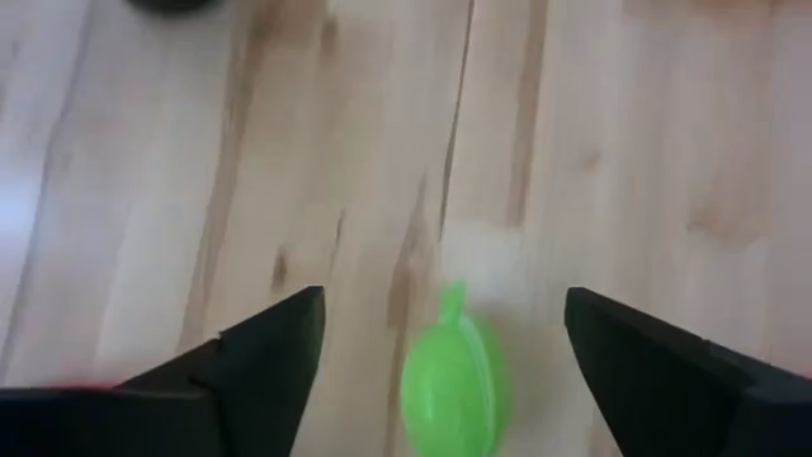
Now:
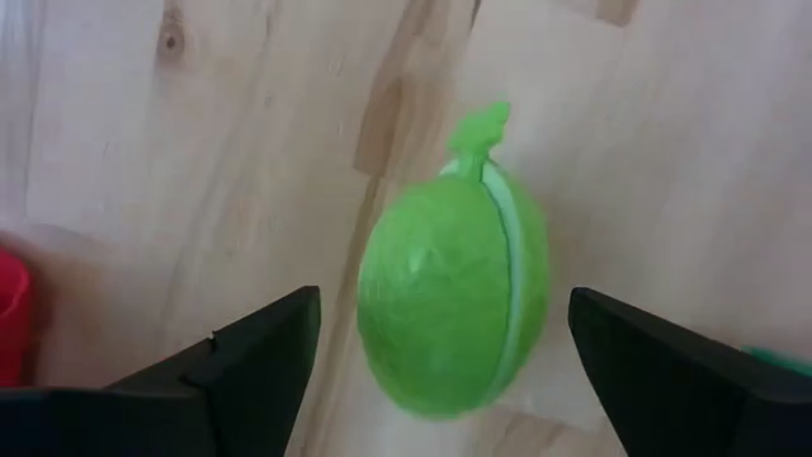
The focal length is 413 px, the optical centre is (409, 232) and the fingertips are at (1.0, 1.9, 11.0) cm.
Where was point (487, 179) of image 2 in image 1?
[461, 324]
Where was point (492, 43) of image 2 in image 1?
[454, 247]
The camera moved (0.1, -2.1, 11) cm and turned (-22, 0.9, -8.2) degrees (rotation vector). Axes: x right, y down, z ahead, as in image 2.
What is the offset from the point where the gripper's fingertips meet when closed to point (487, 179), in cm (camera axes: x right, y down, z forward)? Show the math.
Match in image 1: (461, 324)
Lens distortion: small
With the camera's turn undone = (461, 324) rotated by (22, -0.9, 8.2) degrees = (452, 170)
Disparity in x = 452 - 487 = -35 px
Pixels from centre = 452 - 409 = 43 px
Depth = (focal length * move right - pixels from centre * move ahead) / disparity = (413 * 0.1 - 43 * 11) / (-35) = (41.3 - 473) / (-35) = -431.7 / (-35) = 12.3 cm
Right of the camera = (x - centre x) * depth / focal length = (487 - 409) * 12.3 / 413 = 2.3 cm
Down from the camera = (y - centre y) * depth / focal length = (179 - 232) * 12.3 / 413 = -1.6 cm
Offset = (right, down, depth) - fingertips = (2.3, -1.6, 12.3) - (1.0, 1.9, 11.0) = (1.3, -3.5, 1.3) cm
Between the fingers? no
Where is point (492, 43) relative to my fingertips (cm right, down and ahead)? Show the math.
Match in image 1: (454, 247)
Lens distortion: small
With the camera's turn undone = (454, 247) rotated by (22, -0.9, 8.2) degrees = (459, 89)
Disparity in y = 89 - 43 = 46 px
Pixels from centre = 89 - 232 = -143 px
Depth = (focal length * move down - pixels from centre * move ahead) / disparity = (413 * (-2.1) - (-143) * 11) / 46 = (-867.3 - (-1573)) / 46 = 705.7 / 46 = 15.3 cm
Right of the camera = (x - centre x) * depth / focal length = (492 - 409) * 15.3 / 413 = 3.1 cm
Down from the camera = (y - centre y) * depth / focal length = (43 - 232) * 15.3 / 413 = -7.0 cm
Offset = (right, down, depth) - fingertips = (3.1, -7.0, 15.3) - (1.0, 1.9, 11.0) = (2.1, -8.9, 4.3) cm
Between the fingers? no
